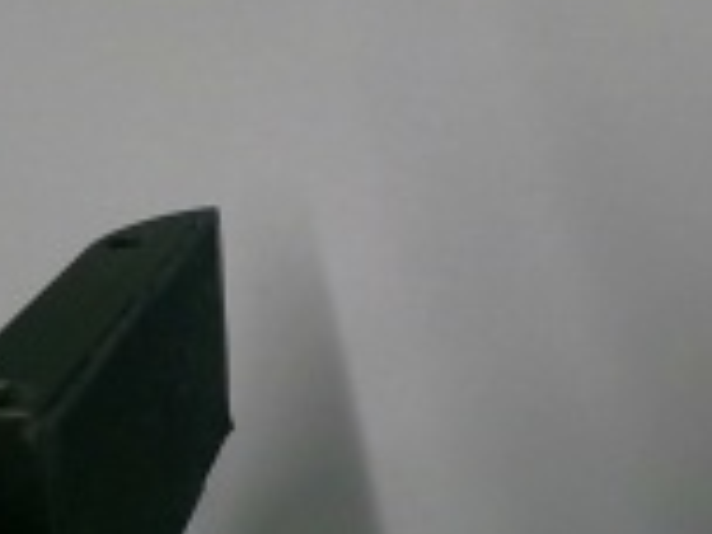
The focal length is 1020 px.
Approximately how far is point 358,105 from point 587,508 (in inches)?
2.36

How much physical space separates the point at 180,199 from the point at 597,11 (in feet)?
0.204

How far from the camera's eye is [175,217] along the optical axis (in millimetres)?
94

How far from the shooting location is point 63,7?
0.496 ft

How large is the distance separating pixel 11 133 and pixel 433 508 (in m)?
0.077

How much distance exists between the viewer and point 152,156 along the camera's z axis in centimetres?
13.6

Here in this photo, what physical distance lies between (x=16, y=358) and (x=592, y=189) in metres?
0.076

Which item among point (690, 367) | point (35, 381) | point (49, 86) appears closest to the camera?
point (35, 381)

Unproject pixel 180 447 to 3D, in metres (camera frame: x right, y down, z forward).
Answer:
(-0.014, 0.014, 0.085)

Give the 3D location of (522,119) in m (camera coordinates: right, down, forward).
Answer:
(0.022, -0.019, 0.131)

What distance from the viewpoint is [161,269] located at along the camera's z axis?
83mm

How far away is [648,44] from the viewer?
0.133 metres

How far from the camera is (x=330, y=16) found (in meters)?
0.143

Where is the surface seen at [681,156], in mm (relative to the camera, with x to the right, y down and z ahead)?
(41, -14, 125)

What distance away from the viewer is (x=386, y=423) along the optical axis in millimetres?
116

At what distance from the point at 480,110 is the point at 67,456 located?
0.265 ft

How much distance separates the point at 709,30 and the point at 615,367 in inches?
2.00

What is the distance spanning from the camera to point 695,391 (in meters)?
0.112

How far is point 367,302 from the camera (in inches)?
4.85

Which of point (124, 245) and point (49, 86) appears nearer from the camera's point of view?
point (124, 245)

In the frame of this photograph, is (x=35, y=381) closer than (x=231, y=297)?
Yes

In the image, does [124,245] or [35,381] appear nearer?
[35,381]

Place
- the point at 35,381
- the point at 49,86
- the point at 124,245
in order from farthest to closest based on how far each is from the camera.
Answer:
1. the point at 49,86
2. the point at 124,245
3. the point at 35,381
